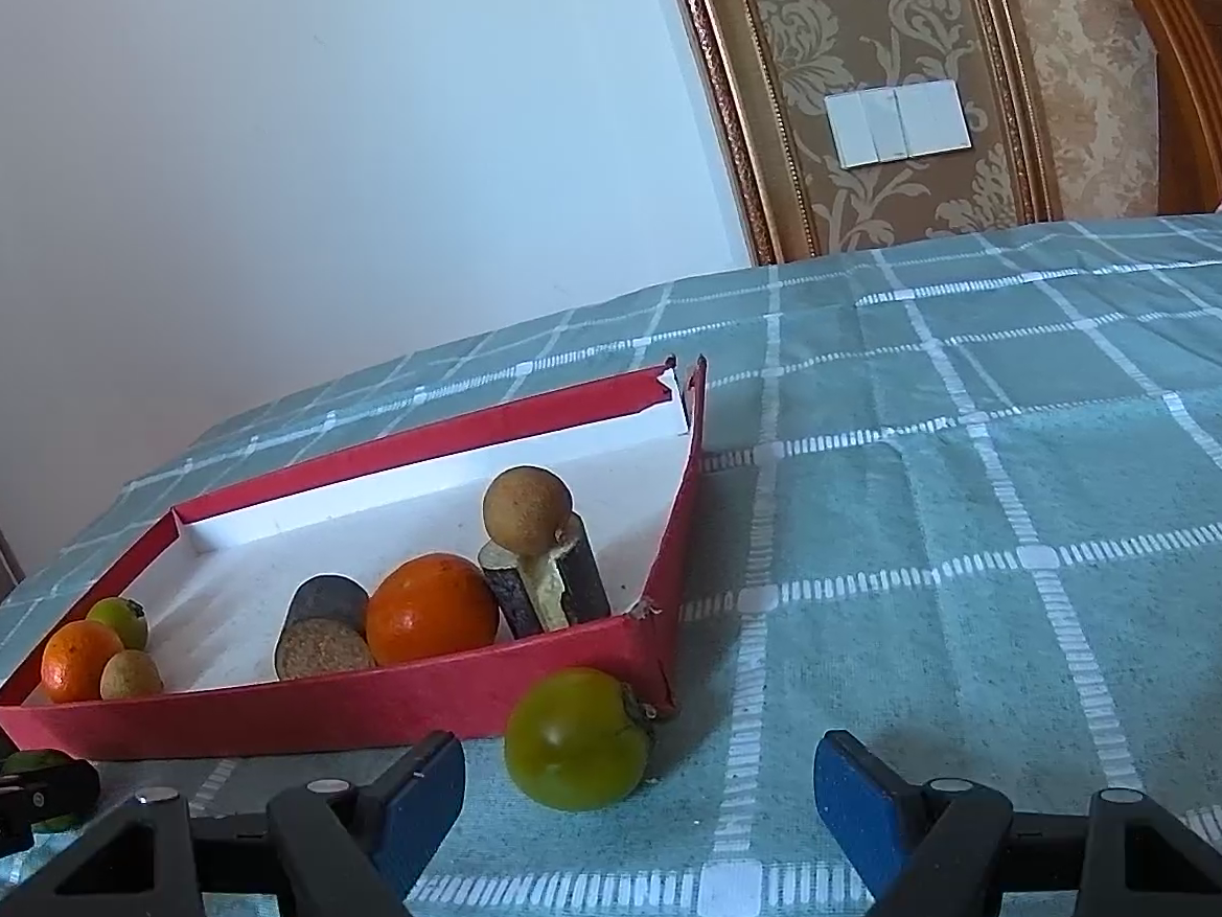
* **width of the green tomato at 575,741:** 33 millimeters
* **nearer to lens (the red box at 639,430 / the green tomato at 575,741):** the green tomato
